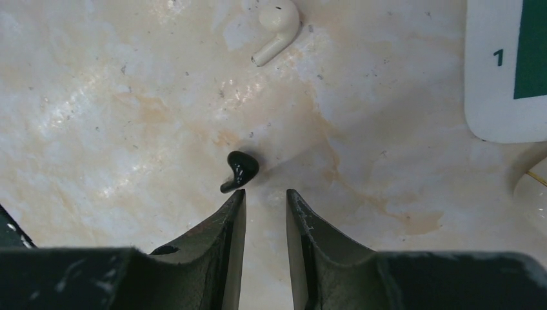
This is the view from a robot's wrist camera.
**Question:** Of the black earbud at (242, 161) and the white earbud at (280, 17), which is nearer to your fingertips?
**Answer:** black earbud

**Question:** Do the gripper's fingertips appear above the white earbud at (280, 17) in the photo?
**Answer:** no

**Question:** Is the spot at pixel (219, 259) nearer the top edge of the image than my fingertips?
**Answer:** no

